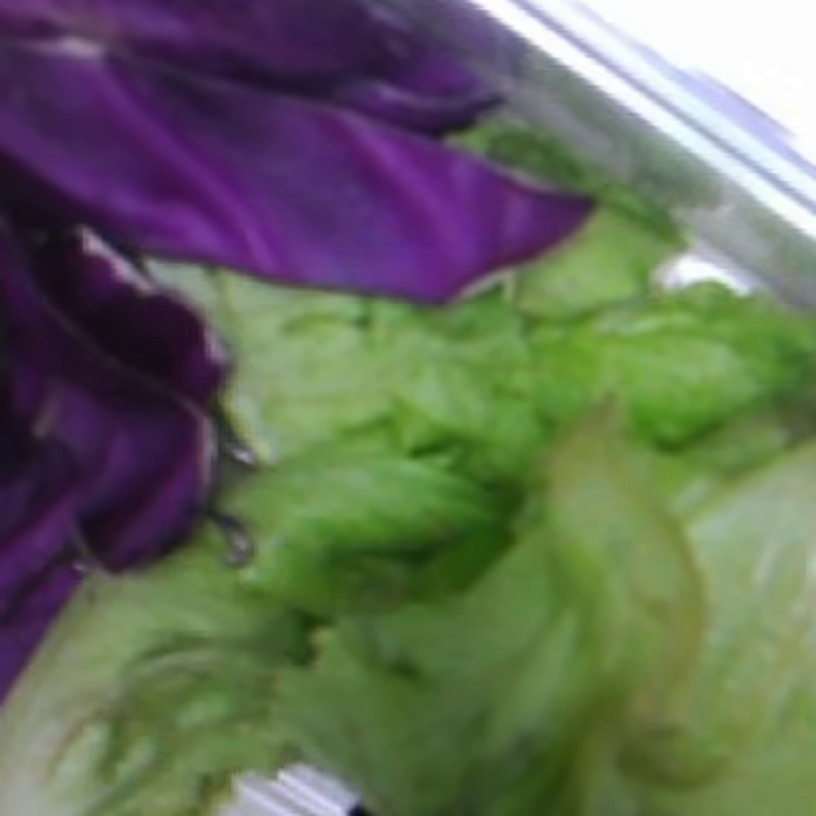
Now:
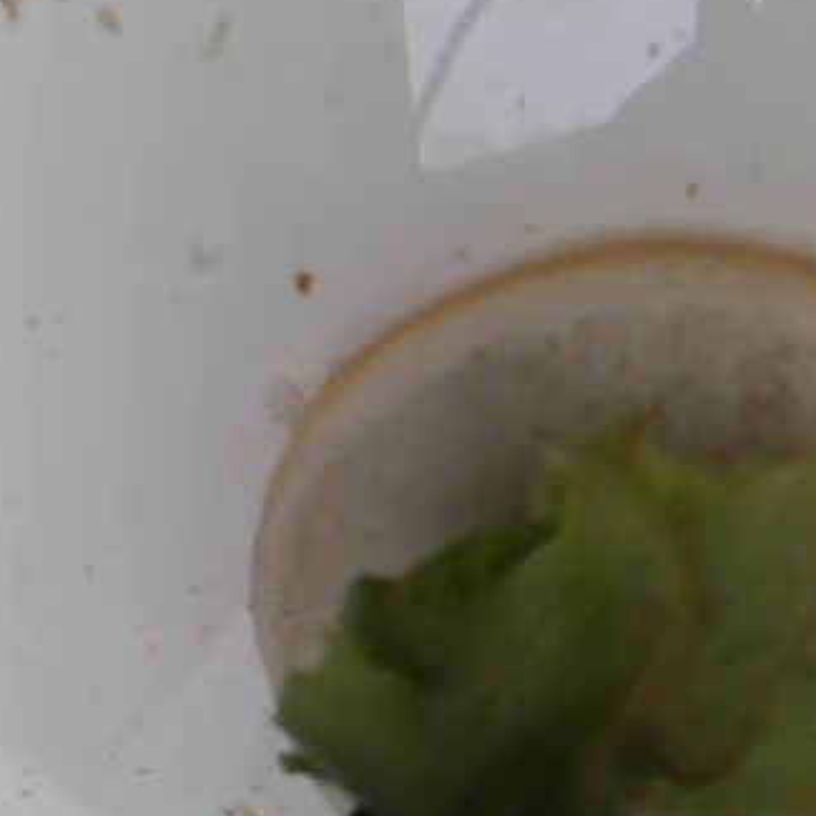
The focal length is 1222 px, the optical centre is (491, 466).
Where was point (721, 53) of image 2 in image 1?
out of view
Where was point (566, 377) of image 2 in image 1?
out of view
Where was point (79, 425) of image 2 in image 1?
out of view
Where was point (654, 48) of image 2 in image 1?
out of view
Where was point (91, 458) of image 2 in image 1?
out of view
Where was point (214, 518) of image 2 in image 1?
out of view
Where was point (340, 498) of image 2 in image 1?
out of view
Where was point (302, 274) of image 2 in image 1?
out of view
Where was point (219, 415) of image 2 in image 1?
out of view
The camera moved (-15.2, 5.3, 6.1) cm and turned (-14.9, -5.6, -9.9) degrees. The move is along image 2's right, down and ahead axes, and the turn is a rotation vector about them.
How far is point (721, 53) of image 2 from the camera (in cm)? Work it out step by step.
Match in image 1: out of view, so can't triangulate
Depth ≈ 12.3 cm
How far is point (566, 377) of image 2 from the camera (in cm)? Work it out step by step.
Match in image 1: out of view, so can't triangulate
Depth ≈ 12.8 cm
